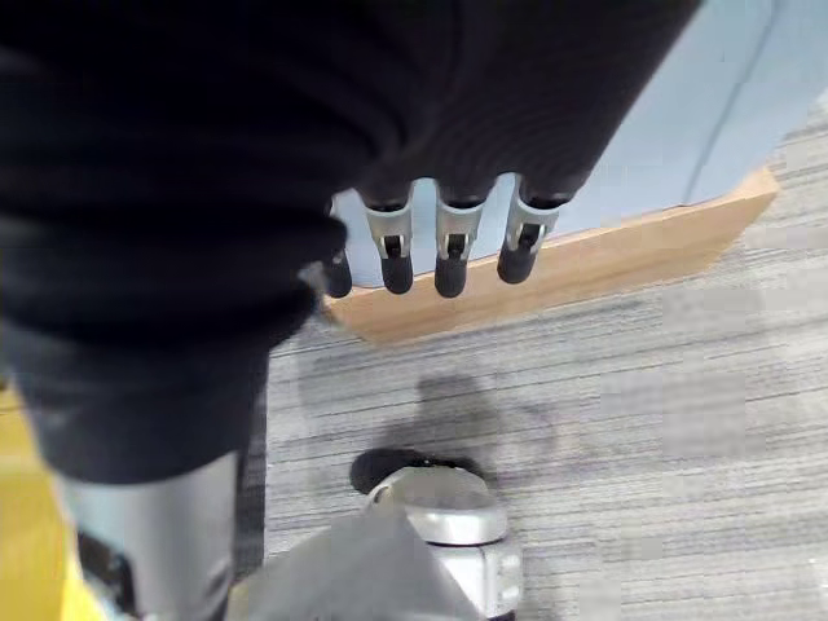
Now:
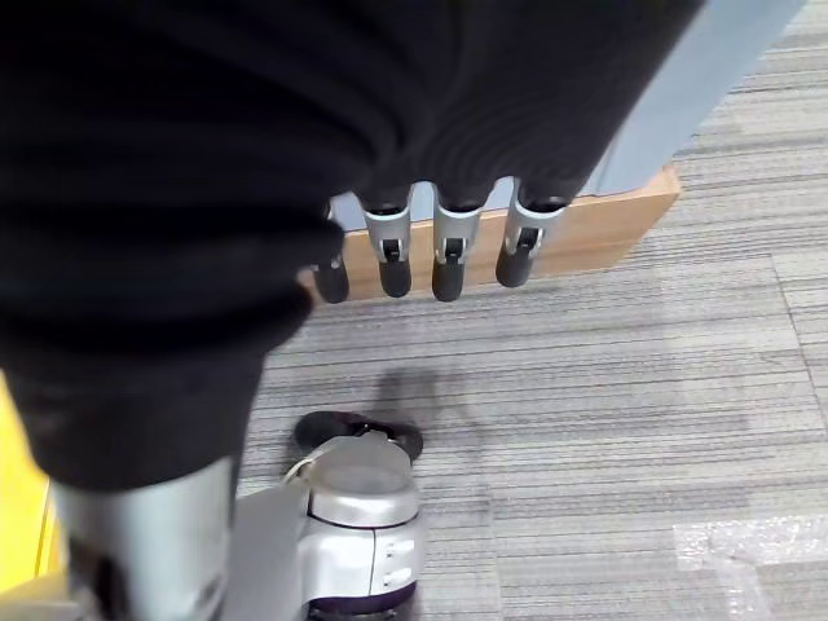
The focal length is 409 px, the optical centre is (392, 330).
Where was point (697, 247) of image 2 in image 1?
[794, 243]
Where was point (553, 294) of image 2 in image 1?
[635, 309]
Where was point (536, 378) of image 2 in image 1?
[629, 403]
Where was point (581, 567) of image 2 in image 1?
[710, 613]
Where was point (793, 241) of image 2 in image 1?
out of view
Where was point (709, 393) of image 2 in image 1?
out of view
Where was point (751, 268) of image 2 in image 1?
out of view
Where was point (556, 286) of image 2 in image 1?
[638, 301]
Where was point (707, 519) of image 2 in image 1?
out of view
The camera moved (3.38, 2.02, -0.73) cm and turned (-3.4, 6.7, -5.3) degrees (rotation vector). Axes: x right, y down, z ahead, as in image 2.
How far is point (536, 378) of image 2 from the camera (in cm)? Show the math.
Same point in image 1: (629, 403)
Lens distortion: small
Without the rotation = (629, 403) rotated by (3.4, -6.7, 5.3) degrees = (561, 393)
Shift in x = 561 − 536 = 25 px
Pixels from centre = 561 − 392 = 169 px
Depth = (focal length × move right − pixels from centre × move ahead) / shift = (409 × 3.38 − 169 × (-0.73)) / 25 = (1382.42 − (-123.37)) / 25 = 1505.79 / 25 = 60.2 cm
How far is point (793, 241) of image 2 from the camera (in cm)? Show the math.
Same point in image 1: out of view, so can't triangulate
Depth ≈ 64.1 cm
